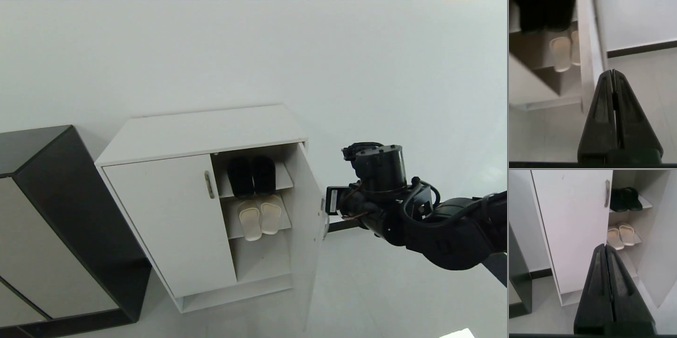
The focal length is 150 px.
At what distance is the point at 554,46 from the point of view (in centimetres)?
71.3

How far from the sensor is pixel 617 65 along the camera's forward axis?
1015mm

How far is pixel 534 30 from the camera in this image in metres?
0.481

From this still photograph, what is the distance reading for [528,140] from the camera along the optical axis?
97.6 cm

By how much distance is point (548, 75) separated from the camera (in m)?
0.925
